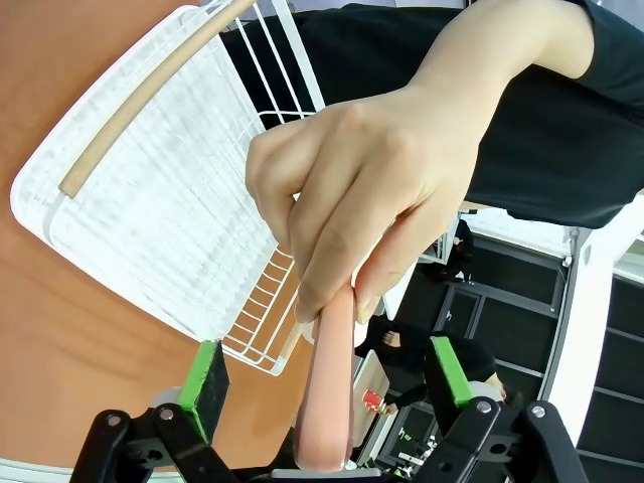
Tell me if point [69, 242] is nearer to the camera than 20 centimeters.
nope
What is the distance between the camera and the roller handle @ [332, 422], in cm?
10.1
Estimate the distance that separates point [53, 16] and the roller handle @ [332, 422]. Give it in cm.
38.6
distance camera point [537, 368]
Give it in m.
4.134
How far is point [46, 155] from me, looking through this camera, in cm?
26.8
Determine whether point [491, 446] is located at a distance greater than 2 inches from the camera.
yep
